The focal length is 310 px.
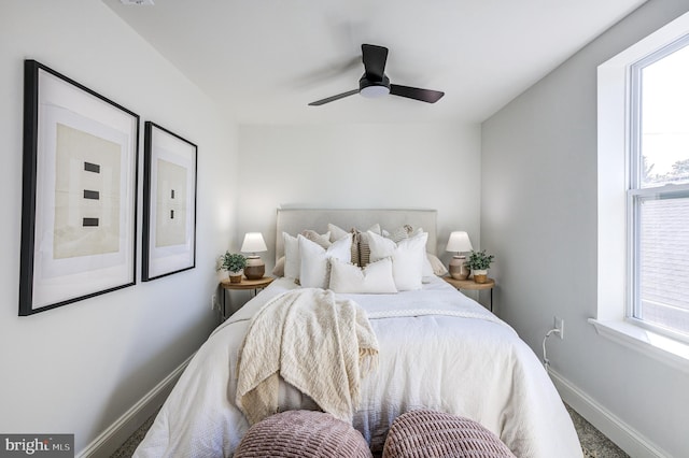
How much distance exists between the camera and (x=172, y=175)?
7.46ft

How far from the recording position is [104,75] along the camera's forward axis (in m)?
1.66

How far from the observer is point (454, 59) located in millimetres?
2209

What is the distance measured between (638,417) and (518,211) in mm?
1705

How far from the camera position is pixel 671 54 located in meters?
1.72

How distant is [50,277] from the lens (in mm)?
1328

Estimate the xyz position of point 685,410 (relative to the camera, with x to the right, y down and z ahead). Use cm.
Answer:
(163, 87, 148)

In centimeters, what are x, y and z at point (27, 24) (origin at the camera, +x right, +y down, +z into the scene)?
(-129, -84, 126)

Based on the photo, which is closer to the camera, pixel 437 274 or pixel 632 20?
pixel 632 20

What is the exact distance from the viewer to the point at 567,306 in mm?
2254

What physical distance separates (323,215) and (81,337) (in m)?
2.38

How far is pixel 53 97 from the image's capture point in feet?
4.38

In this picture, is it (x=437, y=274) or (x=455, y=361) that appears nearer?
(x=455, y=361)

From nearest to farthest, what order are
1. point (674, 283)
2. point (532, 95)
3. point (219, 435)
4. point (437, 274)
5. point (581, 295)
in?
point (219, 435)
point (674, 283)
point (581, 295)
point (532, 95)
point (437, 274)

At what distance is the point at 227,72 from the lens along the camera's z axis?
2420 mm

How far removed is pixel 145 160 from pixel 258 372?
4.92ft

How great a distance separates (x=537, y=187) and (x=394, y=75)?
152 centimetres

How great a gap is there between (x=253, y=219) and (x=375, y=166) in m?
1.57

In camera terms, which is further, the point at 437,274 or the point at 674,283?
the point at 437,274

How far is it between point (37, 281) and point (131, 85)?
4.06 ft

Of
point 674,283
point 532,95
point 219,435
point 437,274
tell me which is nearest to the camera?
point 219,435

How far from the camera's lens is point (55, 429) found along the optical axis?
1.41m

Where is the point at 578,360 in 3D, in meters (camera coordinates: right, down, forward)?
(1.62, 0.91, 2.14)
